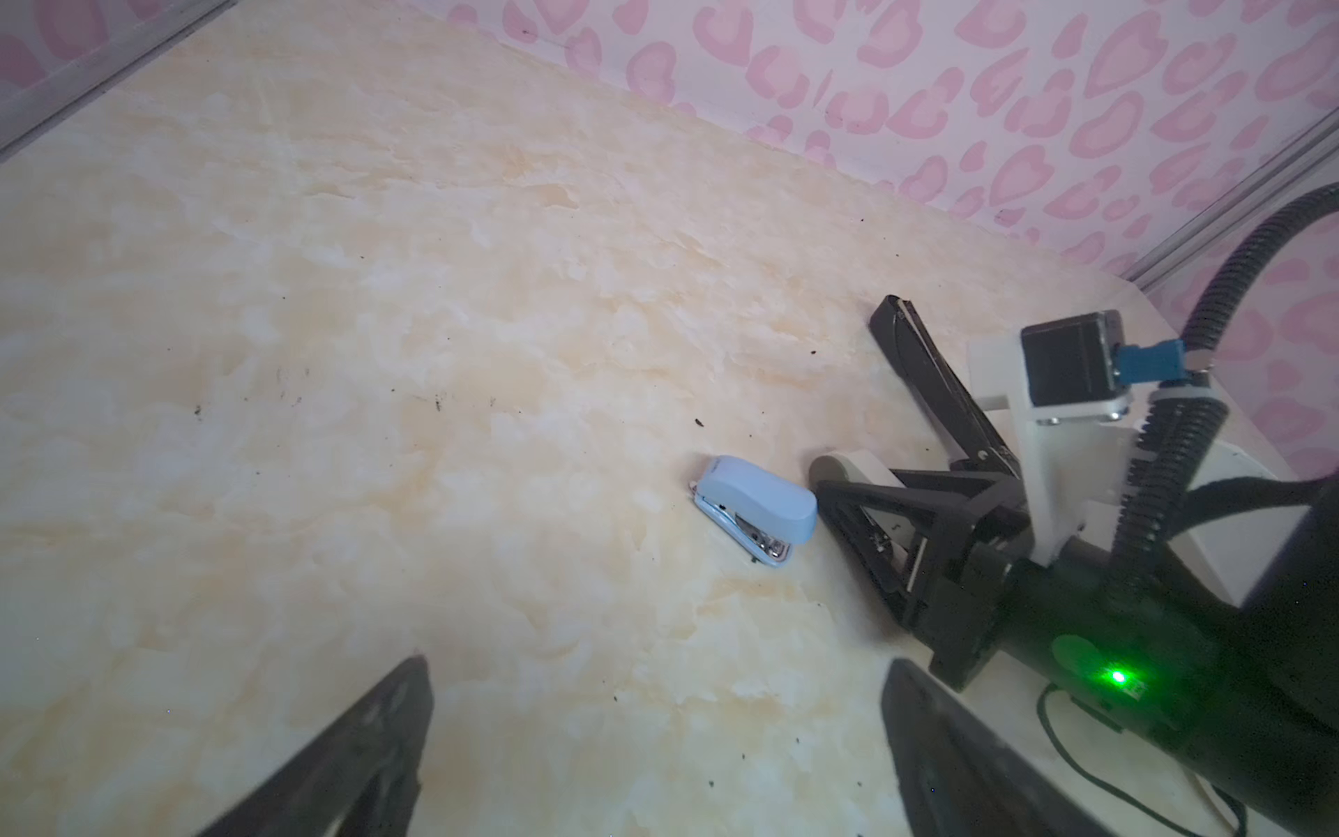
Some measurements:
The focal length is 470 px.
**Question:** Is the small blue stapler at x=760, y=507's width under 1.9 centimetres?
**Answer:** Nope

